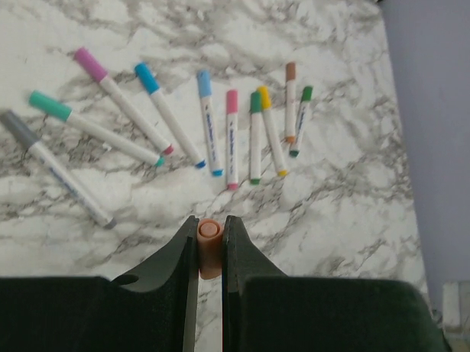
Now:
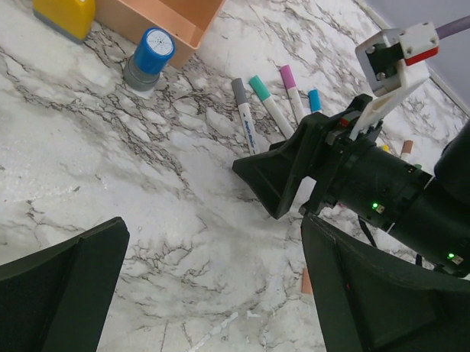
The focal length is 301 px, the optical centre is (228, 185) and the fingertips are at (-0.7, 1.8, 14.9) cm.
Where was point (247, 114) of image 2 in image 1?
[46, 159]
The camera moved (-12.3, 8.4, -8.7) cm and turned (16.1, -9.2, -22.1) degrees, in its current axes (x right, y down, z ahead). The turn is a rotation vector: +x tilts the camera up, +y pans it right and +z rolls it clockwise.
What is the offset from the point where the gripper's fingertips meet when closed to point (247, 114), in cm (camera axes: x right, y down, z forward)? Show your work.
In image 1: (46, 159)
Lens distortion: small
Without the rotation = (46, 159) rotated by (-16.1, 9.2, 22.1) degrees = (113, 188)
Parallax in x = 113 - 247 = -134 px
Pixels from centre = 113 - 228 = -115 px
Depth = (focal length * move right - pixels from centre * move ahead) / parallax = (301 * (-12.3) - (-115) * (-8.7)) / (-134) = (-3702.3 - 1000.5) / (-134) = -4702.8 / (-134) = 35.1 cm
Right of the camera = (x - centre x) * depth / focal length = (247 - 228) * 35.1 / 301 = 2.2 cm
Down from the camera = (y - centre y) * depth / focal length = (114 - 185) * 35.1 / 301 = -8.3 cm
From the fingertips = (right, down, depth) - fingertips = (2.2, -8.3, 35.1) - (-0.7, 1.8, 14.9) = (2.9, -10.1, 20.2) cm
If I closed now, would that point be between the fingertips? no
